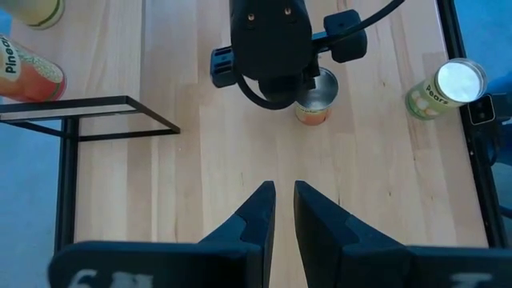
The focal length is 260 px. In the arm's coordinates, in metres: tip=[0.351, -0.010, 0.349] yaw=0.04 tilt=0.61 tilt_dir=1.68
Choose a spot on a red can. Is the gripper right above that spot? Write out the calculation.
Red can: at (33, 78)
Spot straight below the gripper: (275, 210)
Gap right in the image ≈ -0.293 m
Gap up in the image ≈ 0.152 m
Image right, in the arm's axes = (cos(yaw), sin(yaw)) = (cos(0.04), sin(0.04)) = (0.999, 0.040)
Image up, in the arm's axes = (-sin(yaw), cos(yaw)) = (-0.040, 0.999)
Move = gap right × image right + gap up × image up = -0.293 × (0.999, 0.040) + 0.152 × (-0.040, 0.999) = (-0.299, 0.140) m
Target = tip + move = (0.351, -0.010) + (-0.299, 0.140) = (0.052, 0.130) m
Length of the move = √((-0.299)² + 0.140²) = 0.330 m
Lined up (within 0.02 m)? 0.330 ≥ 0.02, so no
